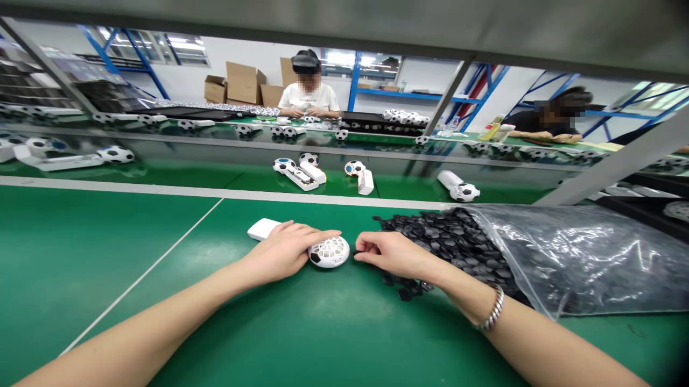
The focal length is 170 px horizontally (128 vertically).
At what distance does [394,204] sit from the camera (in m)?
0.402

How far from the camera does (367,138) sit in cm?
115.2

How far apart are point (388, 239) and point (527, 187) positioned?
709mm

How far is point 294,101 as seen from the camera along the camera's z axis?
1267 millimetres

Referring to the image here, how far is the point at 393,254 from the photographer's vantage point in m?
0.212

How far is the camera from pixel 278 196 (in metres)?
0.402

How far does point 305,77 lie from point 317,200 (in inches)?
46.84

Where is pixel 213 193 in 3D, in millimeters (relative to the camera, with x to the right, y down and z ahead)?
(-299, 1, 399)

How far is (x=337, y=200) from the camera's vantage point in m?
0.398

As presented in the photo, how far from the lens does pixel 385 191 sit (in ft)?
4.499

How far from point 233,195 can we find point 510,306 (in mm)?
510

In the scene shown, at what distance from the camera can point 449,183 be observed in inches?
19.72

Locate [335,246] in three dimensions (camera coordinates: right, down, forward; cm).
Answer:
(-0.5, 10.3, 24.8)

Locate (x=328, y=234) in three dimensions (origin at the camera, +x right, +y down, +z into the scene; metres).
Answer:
(-0.016, 0.082, 0.254)

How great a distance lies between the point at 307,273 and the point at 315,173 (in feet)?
1.052

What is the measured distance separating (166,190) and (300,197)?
32.0 cm

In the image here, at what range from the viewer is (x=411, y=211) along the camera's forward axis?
15.95 inches
